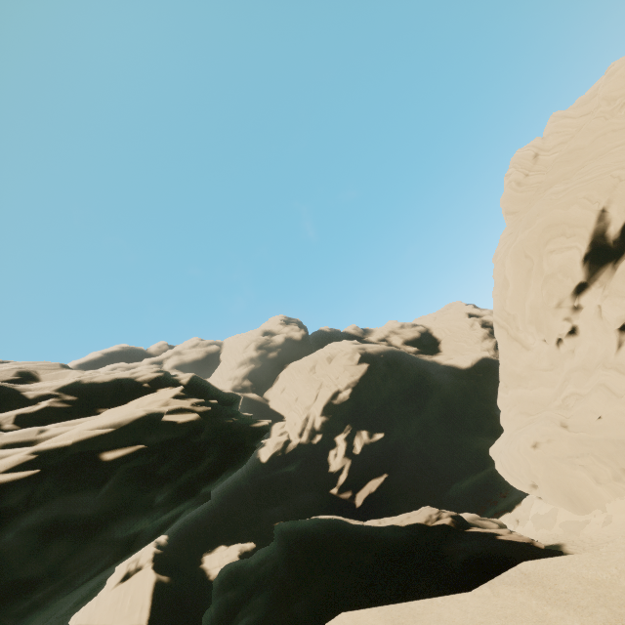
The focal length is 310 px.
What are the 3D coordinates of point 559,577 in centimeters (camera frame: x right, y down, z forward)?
(142, 152, 180)

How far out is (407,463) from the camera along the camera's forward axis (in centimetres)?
5253

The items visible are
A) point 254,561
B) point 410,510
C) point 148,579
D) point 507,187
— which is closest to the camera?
point 254,561

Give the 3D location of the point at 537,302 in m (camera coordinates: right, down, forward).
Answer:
(20.35, -0.93, 28.25)

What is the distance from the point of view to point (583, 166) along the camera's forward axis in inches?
1209

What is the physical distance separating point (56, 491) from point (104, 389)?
26.8 ft

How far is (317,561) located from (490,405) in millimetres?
62670

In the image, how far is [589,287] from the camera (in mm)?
24969

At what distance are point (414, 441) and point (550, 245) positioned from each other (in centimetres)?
4078

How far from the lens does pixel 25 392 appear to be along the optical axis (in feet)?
47.5

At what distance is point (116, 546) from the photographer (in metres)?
9.10

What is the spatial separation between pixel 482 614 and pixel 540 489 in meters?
35.1

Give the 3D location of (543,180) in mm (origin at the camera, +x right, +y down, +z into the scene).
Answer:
(27553, -15786, 37281)

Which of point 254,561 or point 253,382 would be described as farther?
point 253,382

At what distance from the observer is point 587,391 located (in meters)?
25.5

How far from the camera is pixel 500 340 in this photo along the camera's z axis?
34031mm

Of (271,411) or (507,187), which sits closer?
(507,187)

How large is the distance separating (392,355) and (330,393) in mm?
18627

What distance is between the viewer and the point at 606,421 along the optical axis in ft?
77.7

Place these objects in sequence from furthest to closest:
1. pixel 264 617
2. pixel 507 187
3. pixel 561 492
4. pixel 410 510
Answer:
pixel 410 510, pixel 507 187, pixel 561 492, pixel 264 617

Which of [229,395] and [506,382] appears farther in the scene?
[506,382]

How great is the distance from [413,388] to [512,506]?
24.1 meters

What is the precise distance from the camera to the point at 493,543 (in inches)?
611
